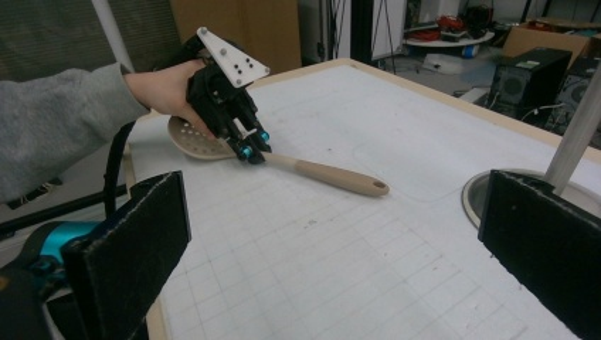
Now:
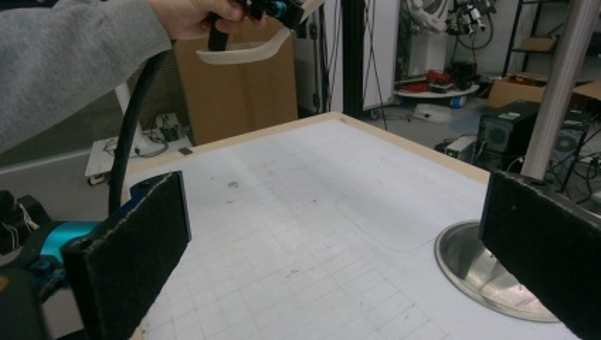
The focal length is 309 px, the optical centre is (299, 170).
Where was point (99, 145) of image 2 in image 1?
hidden
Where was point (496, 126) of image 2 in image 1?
[513, 76]
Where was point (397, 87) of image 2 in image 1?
[406, 35]
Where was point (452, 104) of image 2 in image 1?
[464, 53]
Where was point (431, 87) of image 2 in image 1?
[443, 35]
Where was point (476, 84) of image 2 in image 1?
[492, 31]
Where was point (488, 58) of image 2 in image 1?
[506, 2]
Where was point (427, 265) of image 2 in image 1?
[454, 215]
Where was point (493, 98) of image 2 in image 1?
[510, 46]
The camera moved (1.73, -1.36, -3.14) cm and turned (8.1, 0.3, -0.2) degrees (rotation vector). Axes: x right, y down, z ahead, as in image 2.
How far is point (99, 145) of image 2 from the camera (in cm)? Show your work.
Match in image 1: hidden, so can't triangulate
Estimated depth ~ 231.1 cm
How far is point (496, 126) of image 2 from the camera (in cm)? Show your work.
Match in image 1: (513, 76)
Lens distortion: small
Corrected for the turn = (513, 76) rotated by (-8.1, -0.3, 0.2) degrees = (504, 123)
Parallax in x = 504 - 496 = 8 px, too small to triangulate
Estimated depth ~ 156.4 cm
